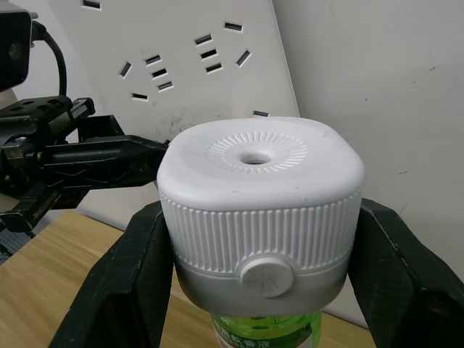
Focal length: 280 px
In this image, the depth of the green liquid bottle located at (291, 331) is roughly 85 mm.
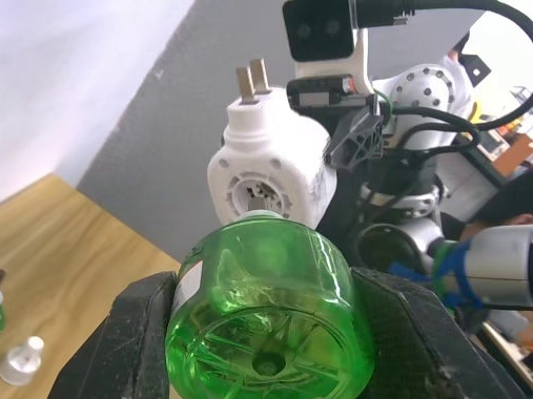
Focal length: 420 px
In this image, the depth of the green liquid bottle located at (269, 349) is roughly 85 mm.
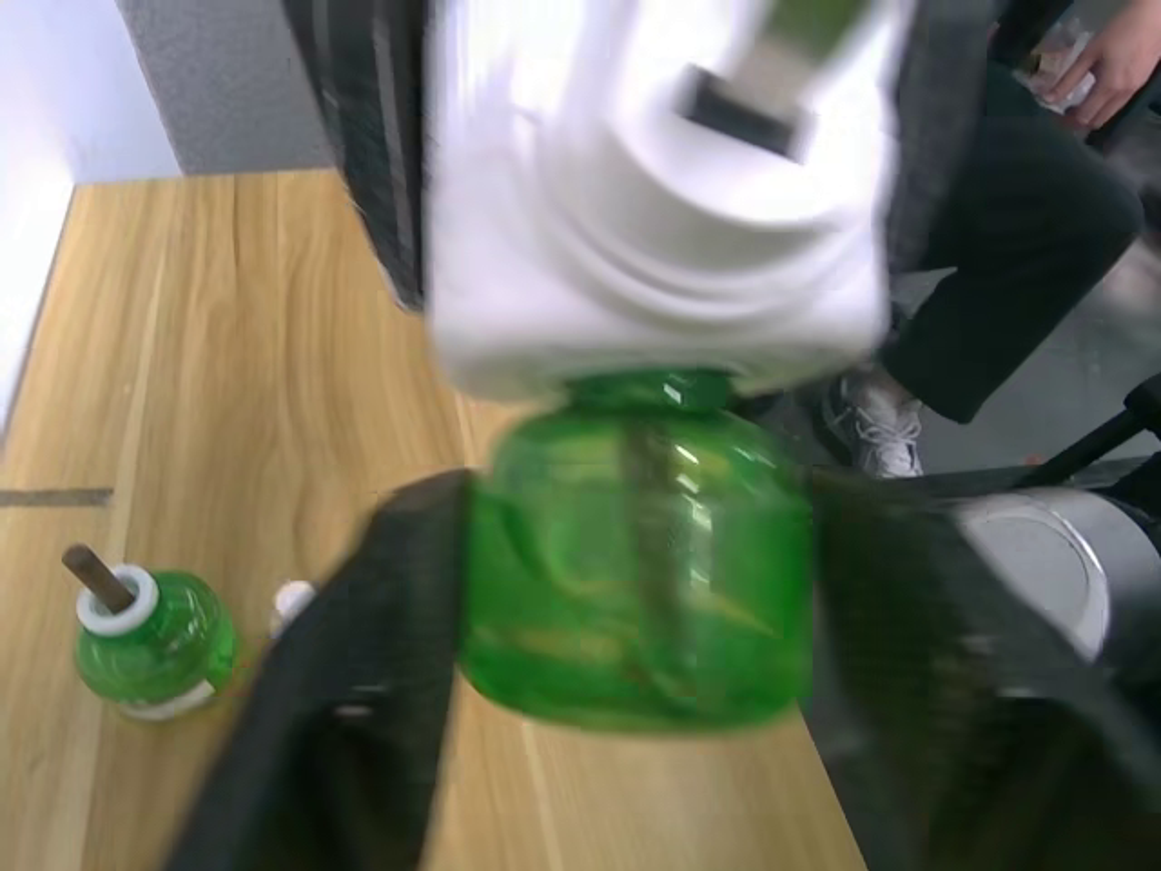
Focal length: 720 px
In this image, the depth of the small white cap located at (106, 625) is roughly 217 mm.
